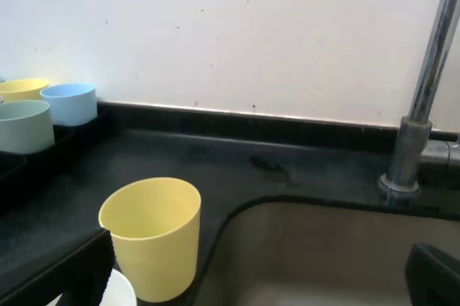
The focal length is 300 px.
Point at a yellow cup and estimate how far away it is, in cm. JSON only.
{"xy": [148, 214], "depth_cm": 27.2}
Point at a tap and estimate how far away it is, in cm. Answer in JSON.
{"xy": [418, 150], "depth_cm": 37.5}
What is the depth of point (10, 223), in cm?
33.6
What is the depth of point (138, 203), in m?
0.265
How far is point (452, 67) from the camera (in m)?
0.440
